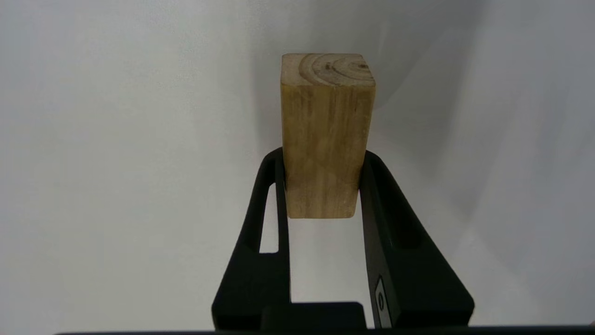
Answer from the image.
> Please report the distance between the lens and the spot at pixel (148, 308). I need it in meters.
About 0.238 m
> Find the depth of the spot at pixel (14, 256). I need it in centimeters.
About 21.2 cm
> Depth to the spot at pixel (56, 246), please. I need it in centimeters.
About 20.2 cm
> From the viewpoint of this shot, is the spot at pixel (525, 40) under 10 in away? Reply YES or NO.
YES
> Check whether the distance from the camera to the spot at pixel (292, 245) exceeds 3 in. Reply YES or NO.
YES
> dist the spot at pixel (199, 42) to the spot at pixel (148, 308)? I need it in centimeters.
About 21.6 cm
